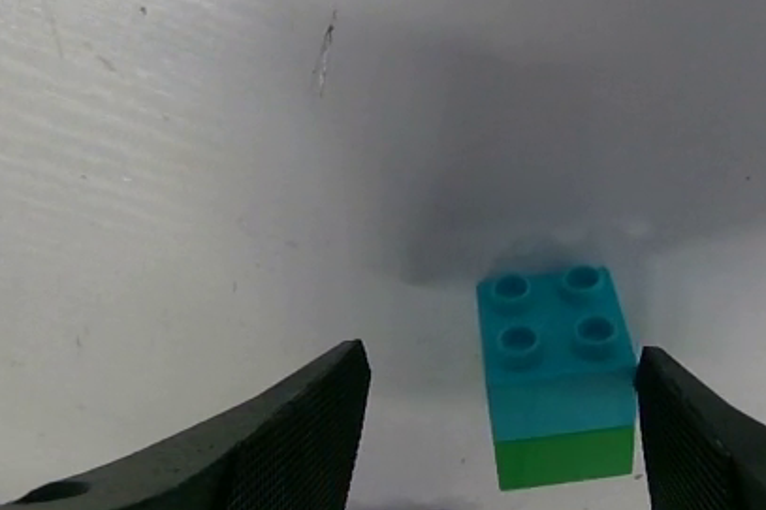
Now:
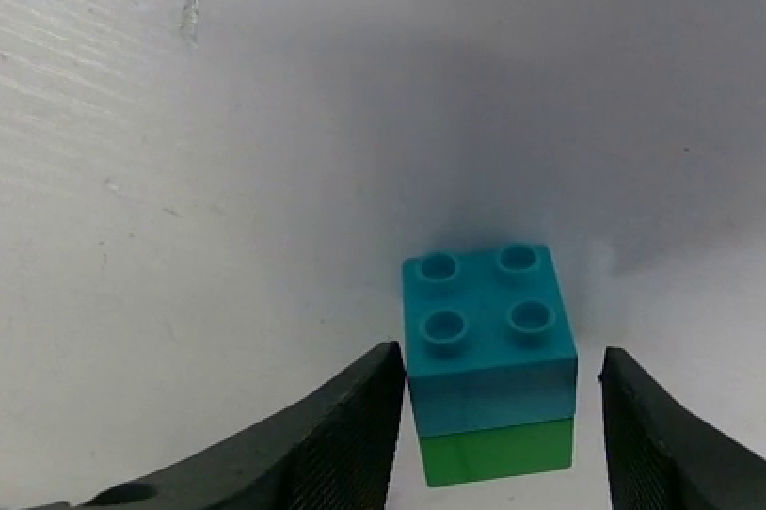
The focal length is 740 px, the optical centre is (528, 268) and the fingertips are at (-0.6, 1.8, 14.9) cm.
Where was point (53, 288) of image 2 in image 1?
[189, 313]
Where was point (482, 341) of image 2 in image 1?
[551, 353]
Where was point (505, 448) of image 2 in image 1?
[571, 454]
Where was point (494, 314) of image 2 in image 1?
[562, 329]
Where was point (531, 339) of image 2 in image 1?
[596, 351]
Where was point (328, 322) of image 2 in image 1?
[423, 343]
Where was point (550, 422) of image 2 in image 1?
[613, 429]
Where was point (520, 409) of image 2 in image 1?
[585, 416]
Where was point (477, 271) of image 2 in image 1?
[545, 290]
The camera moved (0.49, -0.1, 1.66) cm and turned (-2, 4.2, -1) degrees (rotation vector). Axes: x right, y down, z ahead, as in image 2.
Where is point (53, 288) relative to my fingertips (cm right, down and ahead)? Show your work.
Same point in image 1: (189, 313)
Lens distortion: small
With the camera's turn undone = (189, 313) rotated by (2, -4.2, 1) degrees = (121, 282)
Parallax in x = 121 - 53 = 68 px
Pixels from centre = 121 - 528 = -407 px
Depth = (focal length * move right - pixels from centre * move ahead) / parallax = (740 * 0.49 - (-407) * 1.66) / 68 = (362.6 - (-675.62)) / 68 = 1038.22 / 68 = 15.3 cm
Right of the camera ≈ -10.0 cm
Down from the camera ≈ 0.4 cm
From the fingertips = (right, down, depth) - fingertips = (-10.0, 0.4, 15.3) - (-0.6, 1.8, 14.9) = (-9.4, -1.4, 0.4) cm
Would the fingertips close on that exact spot? no
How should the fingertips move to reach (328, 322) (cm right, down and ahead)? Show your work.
Same point in image 1: (423, 343)
Lens distortion: small
With the camera's turn undone = (423, 343) rotated by (2, -4.2, 1) degrees = (366, 315)
Parallax in x = 366 - 328 = 38 px
Pixels from centre = 366 - 528 = -162 px
Depth = (focal length * move right - pixels from centre * move ahead) / parallax = (740 * 0.49 - (-162) * 1.66) / 38 = (362.6 - (-268.92)) / 38 = 631.52 / 38 = 16.6 cm
Right of the camera = (x - centre x) * depth / focal length = (328 - 528) * 16.6 / 740 = -4.5 cm
Down from the camera = (y - centre y) * depth / focal length = (322 - 268) * 16.6 / 740 = 1.2 cm
From the fingertips = (right, down, depth) - fingertips = (-4.5, 1.2, 16.6) - (-0.6, 1.8, 14.9) = (-3.9, -0.6, 1.7) cm
Would the fingertips close on that exact spot? maybe
